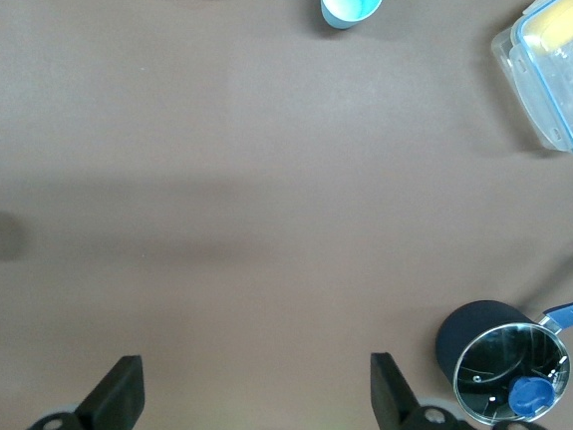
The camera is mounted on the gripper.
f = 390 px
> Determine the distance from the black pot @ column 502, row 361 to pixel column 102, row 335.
Straight line: 64.4 centimetres.
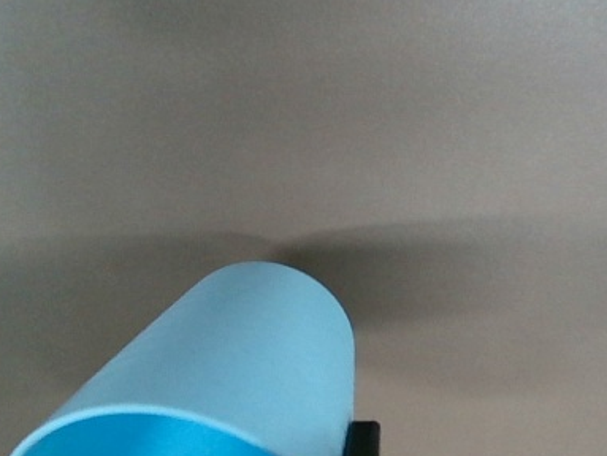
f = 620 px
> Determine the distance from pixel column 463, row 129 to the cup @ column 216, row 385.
Straight line: 11.3 centimetres.
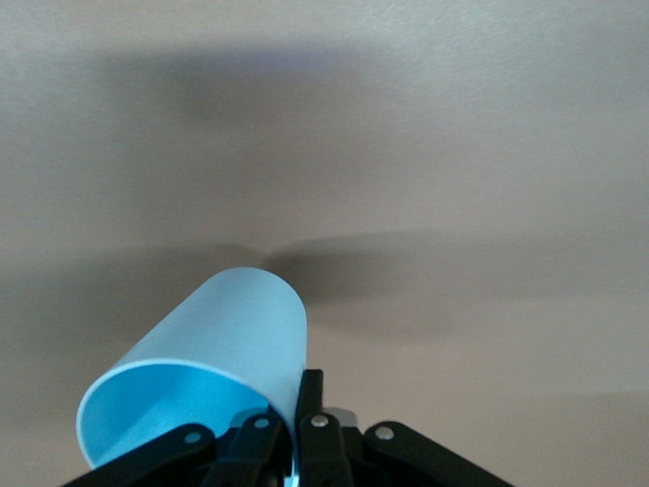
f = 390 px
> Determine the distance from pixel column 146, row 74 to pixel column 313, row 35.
Straight line: 8.1 centimetres.
